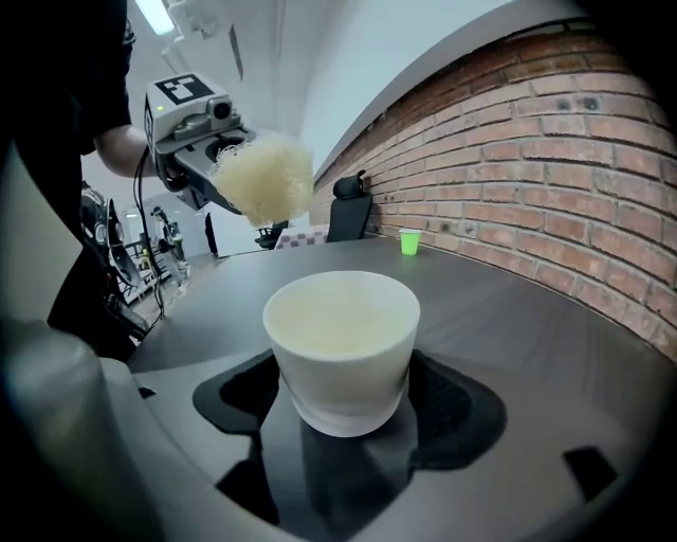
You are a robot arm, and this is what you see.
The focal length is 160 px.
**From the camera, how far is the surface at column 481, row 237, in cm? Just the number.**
39.4

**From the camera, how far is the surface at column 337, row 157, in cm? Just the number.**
136.2

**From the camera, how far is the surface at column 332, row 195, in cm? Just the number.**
185.4

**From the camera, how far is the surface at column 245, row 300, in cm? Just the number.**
30.0

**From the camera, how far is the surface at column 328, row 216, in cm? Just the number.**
220.4

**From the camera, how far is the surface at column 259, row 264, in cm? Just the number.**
53.2

